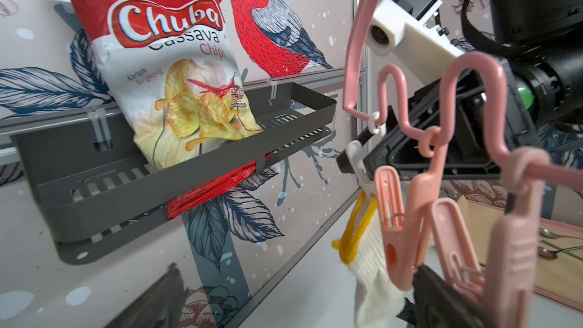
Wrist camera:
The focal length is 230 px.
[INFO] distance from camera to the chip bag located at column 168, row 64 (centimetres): 24.7
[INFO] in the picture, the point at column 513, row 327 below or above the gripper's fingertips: below
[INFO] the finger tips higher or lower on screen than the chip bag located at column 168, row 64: lower
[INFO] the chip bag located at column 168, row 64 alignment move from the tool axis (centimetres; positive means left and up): 13.7, 5.1
